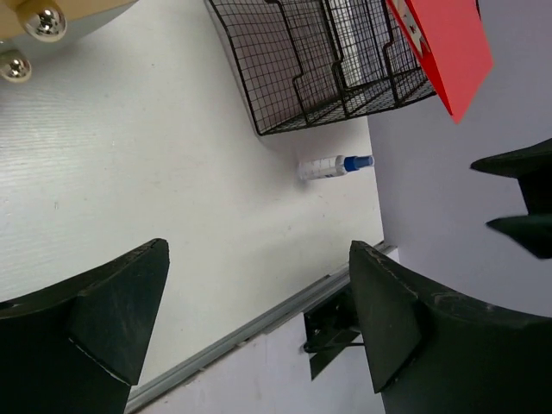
how far in front of the tool tip is the shiny knob at pixel (15, 69), along the approach
Measure in mm. Answer in JSON. Answer: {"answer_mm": 143}
So how far away from us is the red folder at pixel (454, 58) in this picture (mm)? Answer in JSON. Answer: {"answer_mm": 356}
Should the hand be moved left or right to match up with the red folder at pixel (454, 58)? Answer in JSON. Answer: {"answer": "right"}
Identify whether the shiny knob at pixel (15, 69) is left or right of the gripper in the image. Answer in JSON. Answer: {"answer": "left"}
